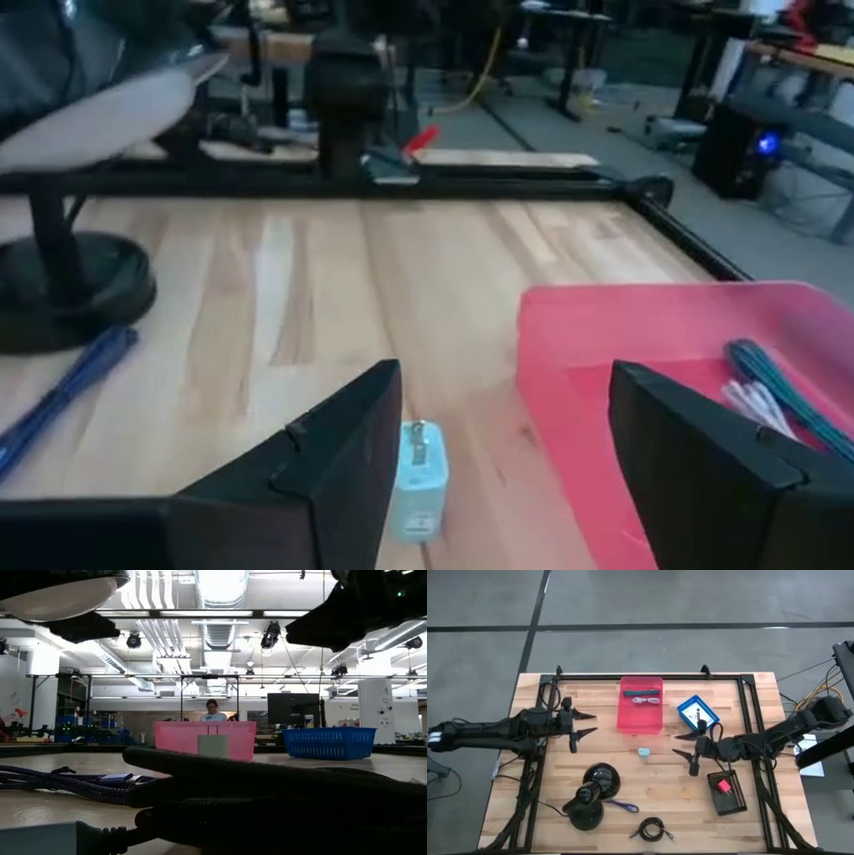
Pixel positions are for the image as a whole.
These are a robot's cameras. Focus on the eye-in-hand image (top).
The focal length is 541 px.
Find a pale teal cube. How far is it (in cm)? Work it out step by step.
Position in the image: (420, 483)
Endpoints: (412, 543), (428, 421)
Size in the image = sqrt((428 - 412)^2 + (543 - 421)^2) = 123 px
Actual size ≈ 6.2 cm
Distance = focal length * actual size / size in the image = 541 * 6.2 / 123 = 27.3 cm
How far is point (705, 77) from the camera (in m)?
3.860
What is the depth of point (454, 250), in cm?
54.5
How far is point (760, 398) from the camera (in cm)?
37.1
